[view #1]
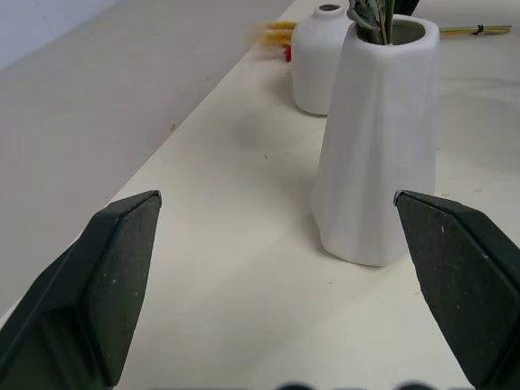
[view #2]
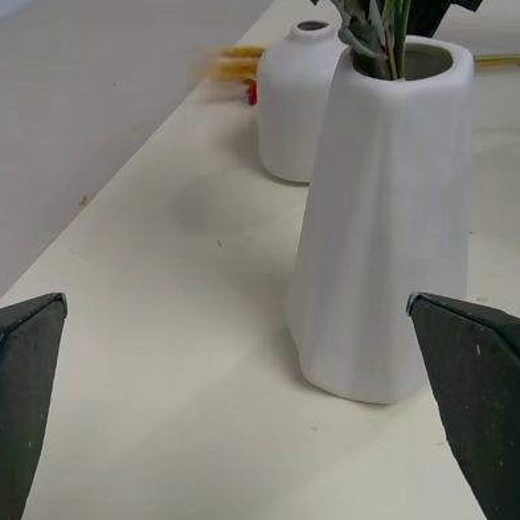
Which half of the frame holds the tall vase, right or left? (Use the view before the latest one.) Right.
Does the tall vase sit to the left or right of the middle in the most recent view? Right.
